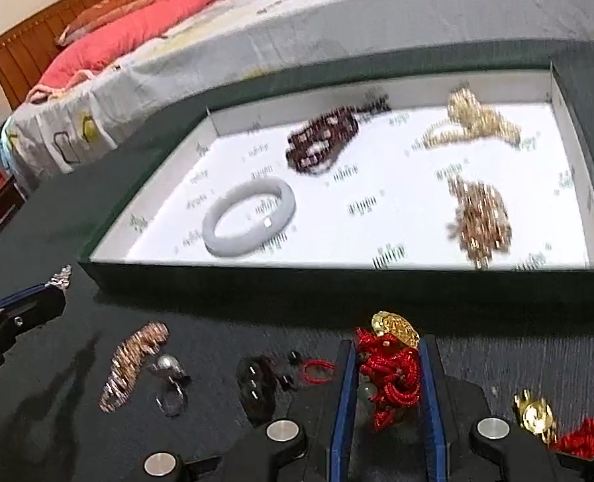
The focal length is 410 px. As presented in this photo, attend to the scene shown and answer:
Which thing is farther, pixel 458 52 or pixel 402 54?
pixel 402 54

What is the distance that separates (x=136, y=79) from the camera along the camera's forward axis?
76.3 centimetres

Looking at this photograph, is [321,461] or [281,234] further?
[281,234]

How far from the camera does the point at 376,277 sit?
0.531 ft

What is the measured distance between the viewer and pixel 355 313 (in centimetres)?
18.9

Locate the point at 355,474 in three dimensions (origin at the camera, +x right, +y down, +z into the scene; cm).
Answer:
(1.8, 8.9, 13.6)

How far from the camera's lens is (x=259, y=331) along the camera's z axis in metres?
0.21

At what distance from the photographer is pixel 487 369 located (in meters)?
0.14

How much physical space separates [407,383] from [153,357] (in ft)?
0.55

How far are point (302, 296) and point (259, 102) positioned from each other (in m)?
0.24

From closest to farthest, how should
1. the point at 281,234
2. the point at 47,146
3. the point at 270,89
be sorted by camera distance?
1. the point at 281,234
2. the point at 270,89
3. the point at 47,146

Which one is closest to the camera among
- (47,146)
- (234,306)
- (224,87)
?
(234,306)

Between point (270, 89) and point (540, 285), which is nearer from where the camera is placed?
point (540, 285)

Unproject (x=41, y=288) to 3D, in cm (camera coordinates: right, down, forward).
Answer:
(-15.4, 2.6, 20.5)

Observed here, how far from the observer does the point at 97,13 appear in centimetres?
122.6

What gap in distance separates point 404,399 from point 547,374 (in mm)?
72

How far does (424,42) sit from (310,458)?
0.53m

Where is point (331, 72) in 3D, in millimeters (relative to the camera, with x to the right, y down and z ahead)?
(36, -214, 486)

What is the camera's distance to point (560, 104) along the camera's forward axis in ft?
0.74

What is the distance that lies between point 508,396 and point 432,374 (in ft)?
0.22

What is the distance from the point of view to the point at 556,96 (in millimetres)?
235

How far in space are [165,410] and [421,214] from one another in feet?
0.58

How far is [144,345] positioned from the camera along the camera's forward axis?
0.23 metres
